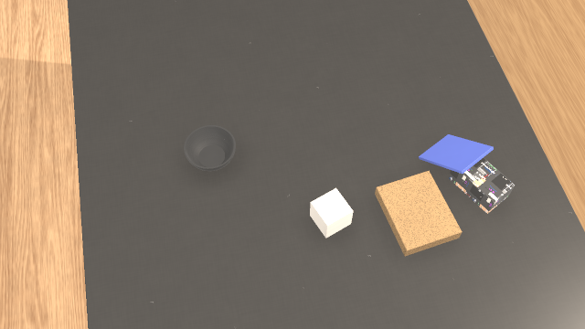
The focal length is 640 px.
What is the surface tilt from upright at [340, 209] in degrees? 90°
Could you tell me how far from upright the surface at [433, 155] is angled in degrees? 54°
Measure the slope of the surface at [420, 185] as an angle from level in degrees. 0°
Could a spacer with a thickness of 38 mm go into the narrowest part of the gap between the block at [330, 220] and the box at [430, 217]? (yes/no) Yes
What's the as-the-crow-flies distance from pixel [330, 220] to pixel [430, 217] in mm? 175 mm
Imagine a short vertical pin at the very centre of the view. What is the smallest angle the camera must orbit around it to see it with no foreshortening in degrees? 59°
